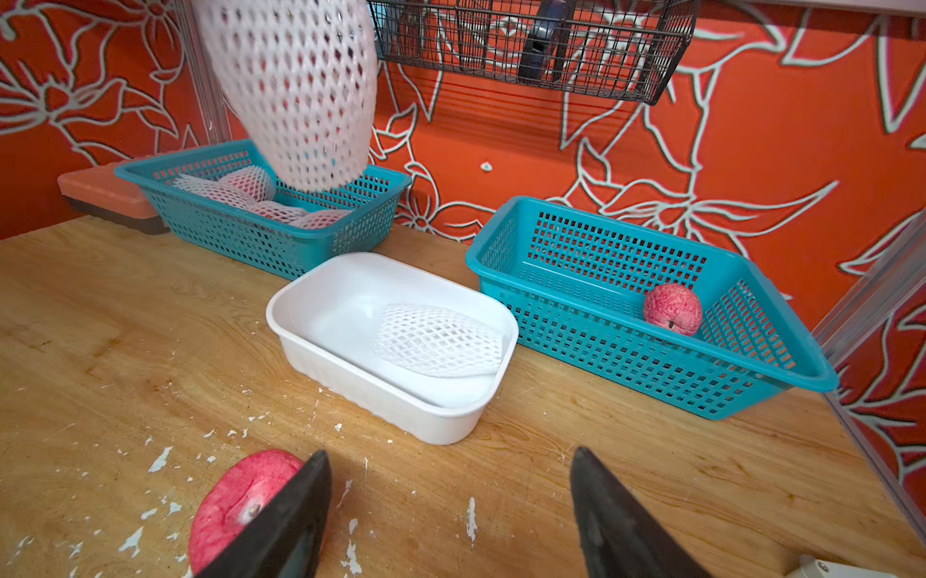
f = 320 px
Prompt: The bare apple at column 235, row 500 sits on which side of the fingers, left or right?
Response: left

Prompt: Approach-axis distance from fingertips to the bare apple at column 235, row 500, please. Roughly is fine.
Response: approximately 5 centimeters

